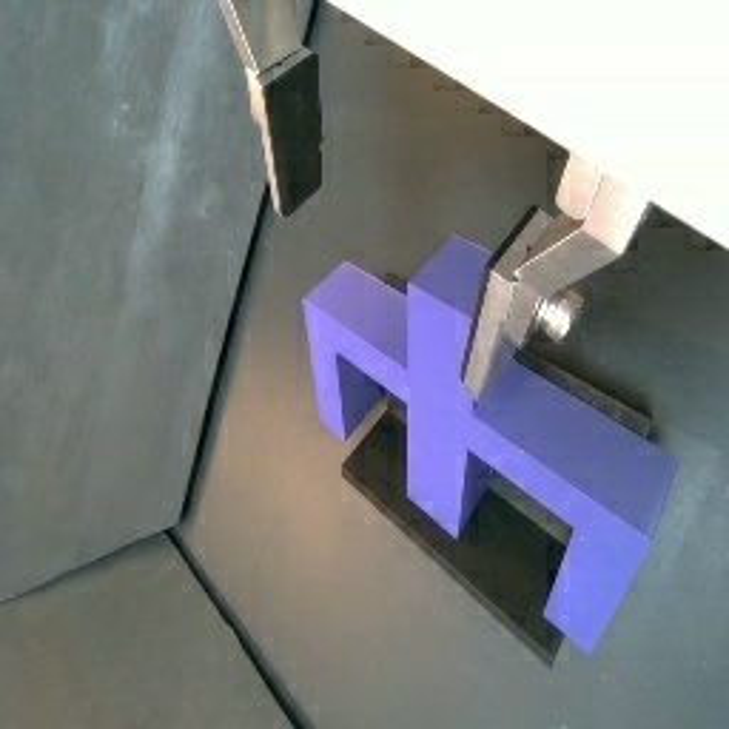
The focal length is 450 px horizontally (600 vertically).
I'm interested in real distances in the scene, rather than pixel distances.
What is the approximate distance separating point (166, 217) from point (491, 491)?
262 mm

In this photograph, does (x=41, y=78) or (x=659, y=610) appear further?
(x=41, y=78)

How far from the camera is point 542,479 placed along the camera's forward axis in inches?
6.10

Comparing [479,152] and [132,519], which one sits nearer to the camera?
[479,152]

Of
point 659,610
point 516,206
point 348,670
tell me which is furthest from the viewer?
point 348,670

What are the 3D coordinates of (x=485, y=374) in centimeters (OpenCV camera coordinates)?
(3.5, 0.2, 12.1)

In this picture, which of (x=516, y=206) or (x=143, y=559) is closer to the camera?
(x=516, y=206)

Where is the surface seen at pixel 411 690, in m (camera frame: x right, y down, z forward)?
(0.032, 0.143, 0.256)

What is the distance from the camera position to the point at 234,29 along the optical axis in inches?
5.15

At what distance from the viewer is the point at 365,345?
0.641ft

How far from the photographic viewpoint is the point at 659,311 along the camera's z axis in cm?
19.5

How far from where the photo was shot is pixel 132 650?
33.5 centimetres

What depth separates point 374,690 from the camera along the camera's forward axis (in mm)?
270

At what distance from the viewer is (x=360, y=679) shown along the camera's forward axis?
27.6cm

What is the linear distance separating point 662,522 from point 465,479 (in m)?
0.088

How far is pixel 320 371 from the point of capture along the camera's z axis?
0.766ft

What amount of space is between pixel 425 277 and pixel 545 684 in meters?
0.167

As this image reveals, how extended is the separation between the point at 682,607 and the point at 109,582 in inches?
15.48

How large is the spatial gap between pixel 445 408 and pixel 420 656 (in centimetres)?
13.8

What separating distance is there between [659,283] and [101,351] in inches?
14.11

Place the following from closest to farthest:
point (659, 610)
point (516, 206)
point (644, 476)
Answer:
point (644, 476)
point (659, 610)
point (516, 206)

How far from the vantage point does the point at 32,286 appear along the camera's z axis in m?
0.323

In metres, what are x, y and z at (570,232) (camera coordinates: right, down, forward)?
(0.043, -0.020, 0.088)
